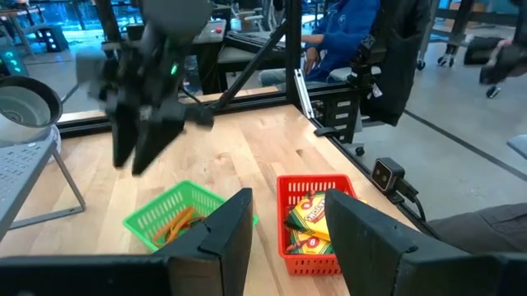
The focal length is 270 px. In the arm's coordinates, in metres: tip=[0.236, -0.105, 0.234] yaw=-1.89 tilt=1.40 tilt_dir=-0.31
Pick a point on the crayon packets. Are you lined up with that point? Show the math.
Crayon packets: at (311, 222)
Where the gripper would land if lowered straight down: below the image
Gap right in the image ≈ 0.046 m
Gap up in the image ≈ 0.179 m
Image right, in the arm's axes = (cos(yaw), sin(yaw)) = (cos(-1.89), sin(-1.89)) = (-0.314, -0.949)
Image up, in the arm's axes = (-sin(yaw), cos(yaw)) = (0.949, -0.314)
Move = gap right × image right + gap up × image up = 0.046 × (-0.314, -0.949) + 0.179 × (0.949, -0.314) = (0.155, -0.100) m
Goal = tip + move = (0.236, -0.105) + (0.155, -0.100) = (0.391, -0.205) m
Distance to move = √(0.155² + (-0.100)²) = 0.184 m
Lined up (within 0.02 m)? 0.184 ≥ 0.02, so no
